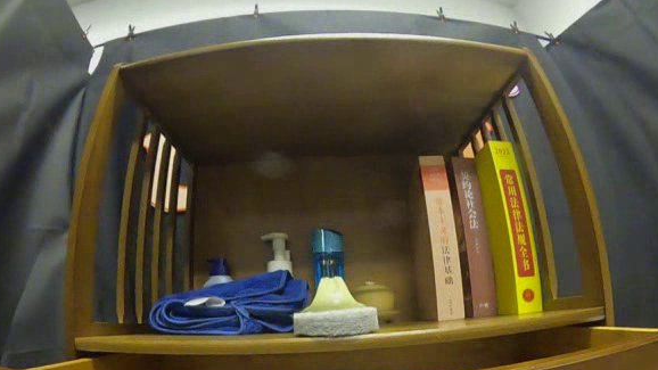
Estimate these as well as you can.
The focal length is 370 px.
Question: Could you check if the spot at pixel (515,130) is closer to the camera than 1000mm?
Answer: Yes.

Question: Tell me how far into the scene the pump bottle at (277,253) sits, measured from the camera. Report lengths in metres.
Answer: Approximately 0.643m.

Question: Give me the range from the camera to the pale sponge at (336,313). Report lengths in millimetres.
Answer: Approximately 295mm.

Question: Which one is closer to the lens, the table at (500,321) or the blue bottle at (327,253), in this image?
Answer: The table.

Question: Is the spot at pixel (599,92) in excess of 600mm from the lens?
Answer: Yes.

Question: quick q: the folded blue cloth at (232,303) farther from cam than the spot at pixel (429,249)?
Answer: No.

